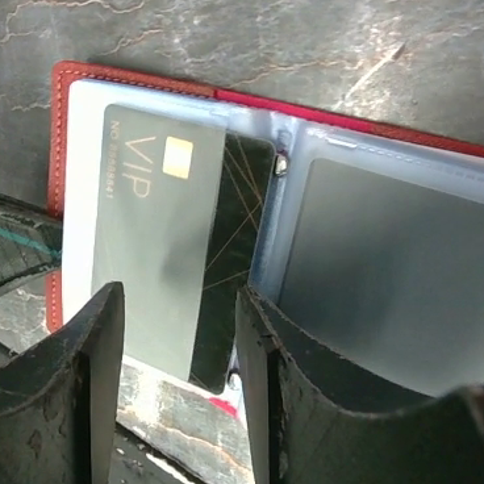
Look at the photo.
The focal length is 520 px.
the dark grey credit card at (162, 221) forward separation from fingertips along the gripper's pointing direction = 22 mm
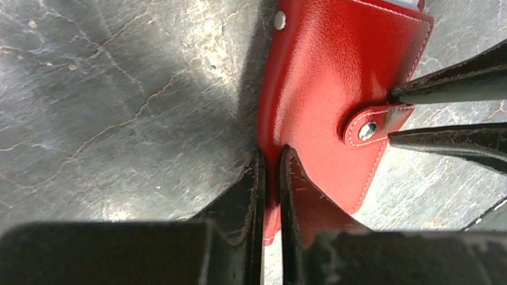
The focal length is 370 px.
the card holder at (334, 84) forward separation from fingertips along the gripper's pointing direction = 17 mm
